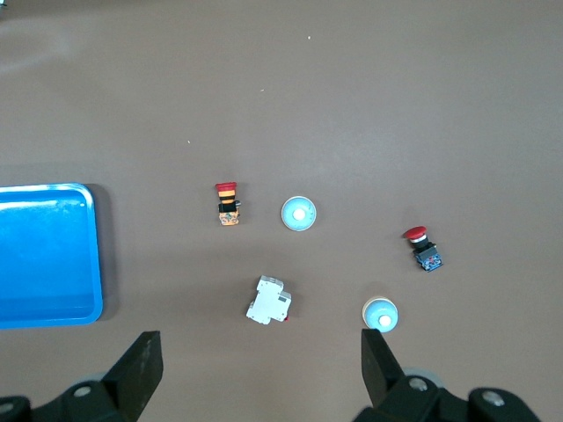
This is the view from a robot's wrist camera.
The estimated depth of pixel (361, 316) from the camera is 65.0 cm.
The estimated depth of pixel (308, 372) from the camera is 65.8 cm.
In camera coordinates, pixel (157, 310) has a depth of 65.7 cm.
